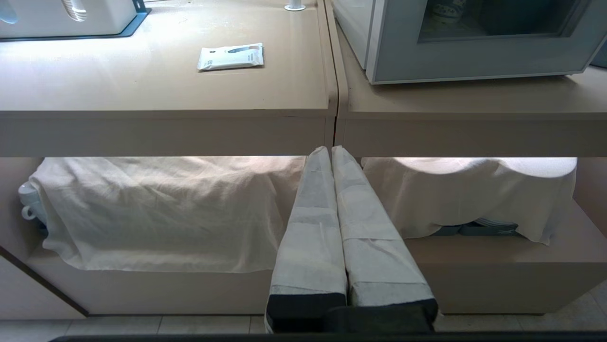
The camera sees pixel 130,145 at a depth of 529 millimetres.
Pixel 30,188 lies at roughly 802 millimetres from the camera.
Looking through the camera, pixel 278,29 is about 711 millimetres away.
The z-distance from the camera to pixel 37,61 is 606 millimetres.
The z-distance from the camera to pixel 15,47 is 652 millimetres.
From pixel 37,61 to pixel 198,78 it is 344 millimetres.
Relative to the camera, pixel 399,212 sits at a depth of 808 millimetres.
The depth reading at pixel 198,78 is 549 millimetres.
